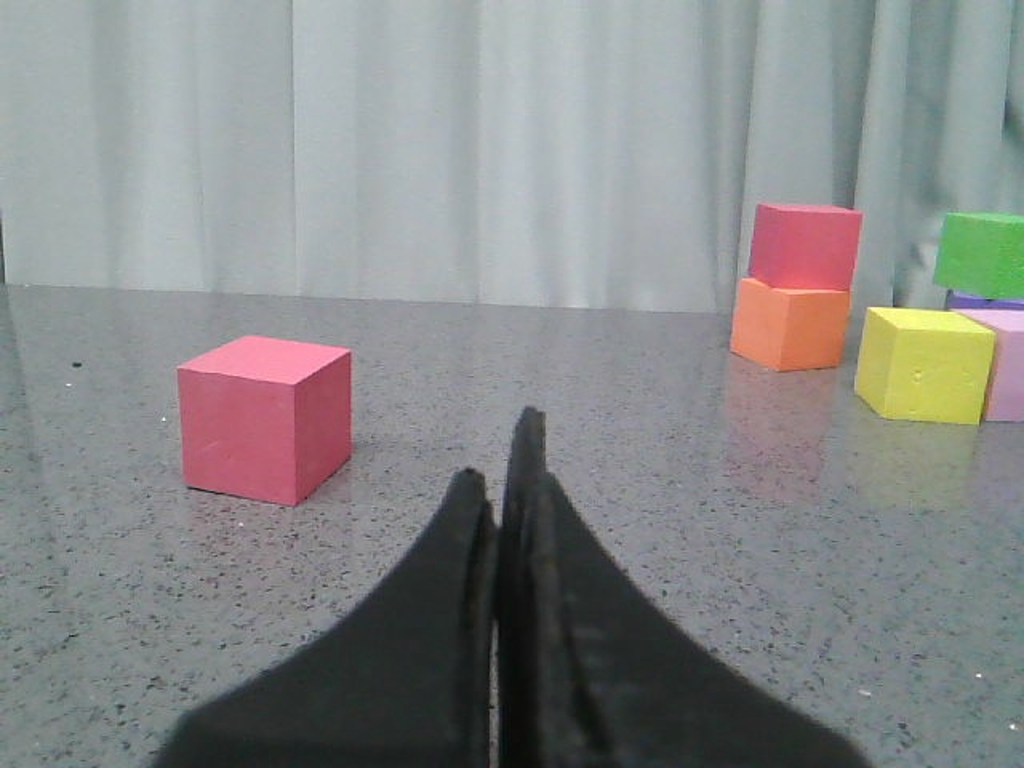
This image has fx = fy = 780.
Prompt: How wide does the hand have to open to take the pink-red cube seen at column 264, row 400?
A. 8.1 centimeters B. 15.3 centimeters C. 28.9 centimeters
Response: A.

